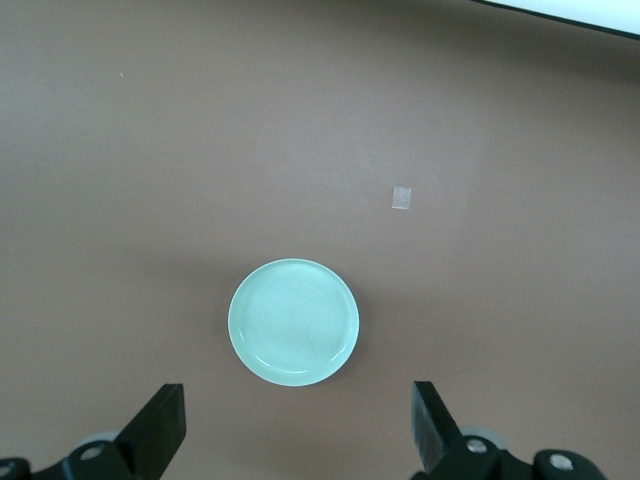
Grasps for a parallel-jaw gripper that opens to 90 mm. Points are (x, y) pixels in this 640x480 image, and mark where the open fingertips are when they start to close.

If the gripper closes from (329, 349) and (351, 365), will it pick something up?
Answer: Yes

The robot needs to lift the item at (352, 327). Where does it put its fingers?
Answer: [[340, 333], [363, 339]]

